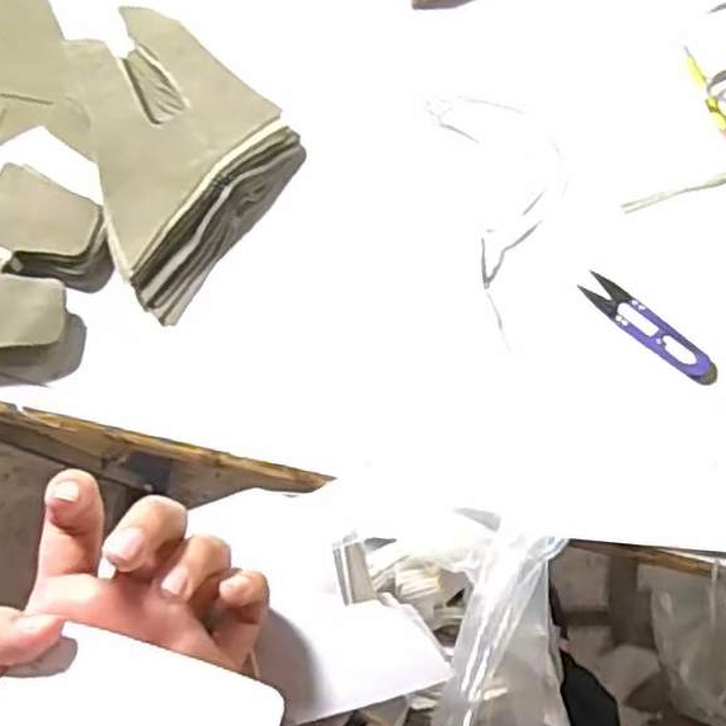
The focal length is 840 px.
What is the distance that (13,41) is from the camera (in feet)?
2.257

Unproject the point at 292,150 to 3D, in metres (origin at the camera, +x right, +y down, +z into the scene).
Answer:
(-0.048, -0.151, 0.609)

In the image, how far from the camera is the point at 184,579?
32.4 cm

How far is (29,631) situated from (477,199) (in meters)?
0.406

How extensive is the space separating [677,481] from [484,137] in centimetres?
28.5

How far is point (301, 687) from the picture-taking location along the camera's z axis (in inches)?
14.43

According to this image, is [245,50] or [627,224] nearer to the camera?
[627,224]

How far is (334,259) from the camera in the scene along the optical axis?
59.9 cm

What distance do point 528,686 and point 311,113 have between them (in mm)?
426

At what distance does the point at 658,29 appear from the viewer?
2.045ft

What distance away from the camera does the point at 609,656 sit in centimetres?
125.1

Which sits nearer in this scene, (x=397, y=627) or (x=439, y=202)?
(x=397, y=627)

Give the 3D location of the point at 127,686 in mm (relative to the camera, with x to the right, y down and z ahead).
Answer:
(-87, 121, 323)

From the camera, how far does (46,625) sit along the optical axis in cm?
32.4

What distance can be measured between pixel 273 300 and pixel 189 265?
6.0cm

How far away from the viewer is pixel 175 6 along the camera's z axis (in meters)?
0.676

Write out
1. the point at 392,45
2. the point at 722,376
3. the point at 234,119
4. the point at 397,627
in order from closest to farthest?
the point at 397,627 < the point at 722,376 < the point at 234,119 < the point at 392,45

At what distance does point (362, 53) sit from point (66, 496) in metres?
0.451

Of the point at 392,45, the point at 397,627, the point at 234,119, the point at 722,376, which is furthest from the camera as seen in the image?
the point at 392,45

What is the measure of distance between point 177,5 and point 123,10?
2.08 inches

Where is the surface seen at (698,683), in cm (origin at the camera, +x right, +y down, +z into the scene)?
(30.4, 29.1, 72.3)

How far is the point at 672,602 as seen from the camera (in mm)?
741
